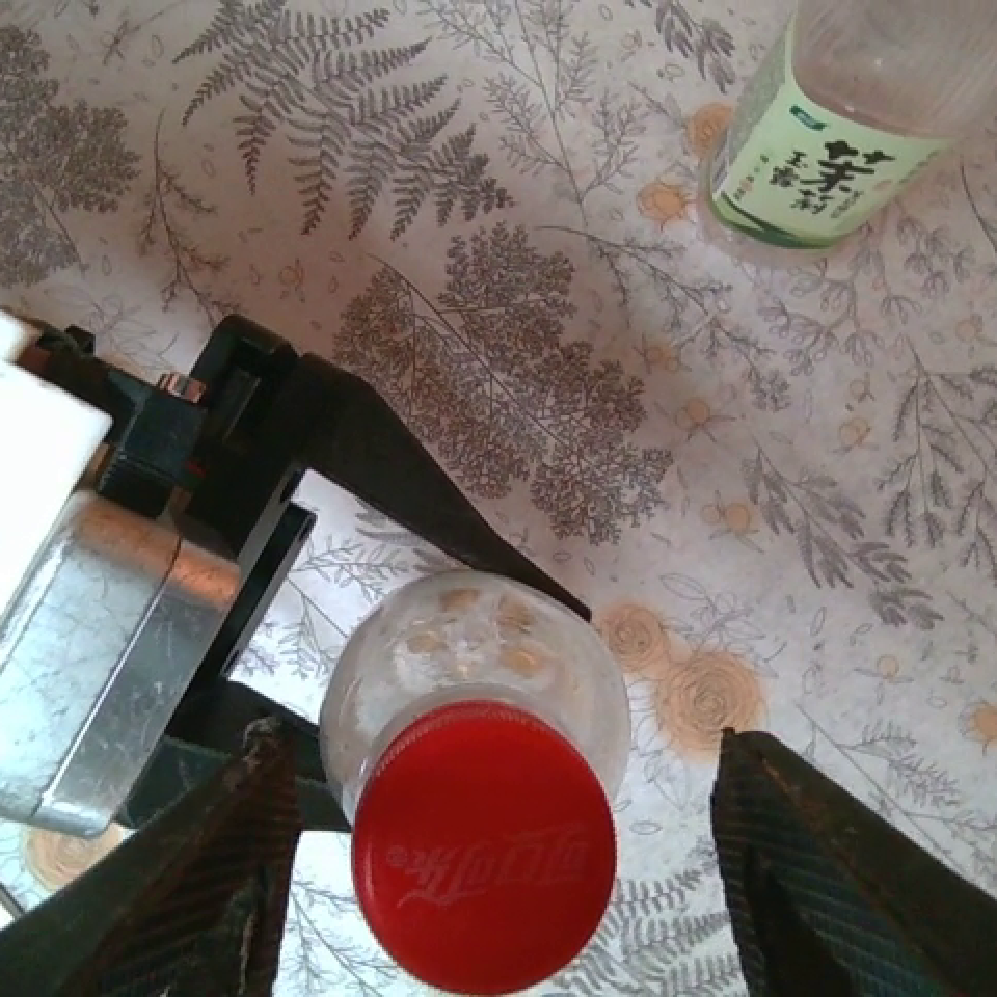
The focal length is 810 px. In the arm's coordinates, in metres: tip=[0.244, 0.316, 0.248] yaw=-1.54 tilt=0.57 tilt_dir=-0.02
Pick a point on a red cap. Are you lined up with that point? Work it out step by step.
Red cap: pixel (489, 848)
Where the gripper would land: (508, 776)
Error right in the image: about -0.003 m
Error up in the image: about -0.006 m
Image right, in the arm's axes = (cos(yaw), sin(yaw)) = (cos(-1.54), sin(-1.54)) = (0.031, -1.000)
Image up, in the arm's axes = (-sin(yaw), cos(yaw)) = (1.000, 0.031)
Move = error right * image right + error up * image up = -0.003 * (0.031, -1.000) + (-0.006) * (1.000, 0.031) = (-0.006, 0.003) m
Target = tip + move = (0.244, 0.316) + (-0.006, 0.003) = (0.238, 0.319) m
Length of the move = sqrt((-0.006)^2 + 0.003^2) = 0.007 m
Lined up (within 0.02 m)? 0.007 < 0.02, so yes
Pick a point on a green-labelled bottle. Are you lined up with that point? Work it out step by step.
Green-labelled bottle: pixel (836, 142)
Where the gripper would land: (508, 776)
Error right in the image: about 0.107 m
Error up in the image: about 0.154 m
Image right, in the arm's axes = (cos(yaw), sin(yaw)) = (cos(-1.54), sin(-1.54)) = (0.031, -1.000)
Image up, in the arm's axes = (-sin(yaw), cos(yaw)) = (1.000, 0.031)
Move = error right * image right + error up * image up = 0.107 * (0.031, -1.000) + 0.154 * (1.000, 0.031) = (0.157, -0.102) m
Target = tip + move = (0.244, 0.316) + (0.157, -0.102) = (0.401, 0.214) m
Length of the move = sqrt(0.157^2 + (-0.102)^2) = 0.187 m
Lined up (within 0.02 m)? 0.187 >= 0.02, so no
